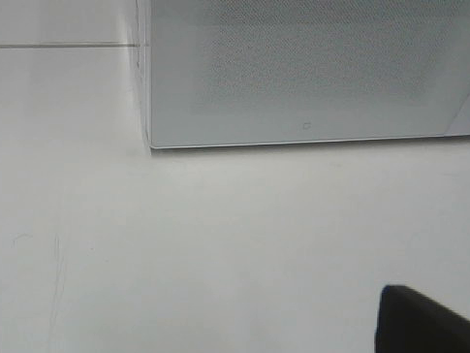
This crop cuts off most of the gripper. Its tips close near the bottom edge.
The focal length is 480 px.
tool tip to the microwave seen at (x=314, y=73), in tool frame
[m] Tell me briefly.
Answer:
It needs 0.133 metres right, 0.031 metres up and 0.392 metres forward.
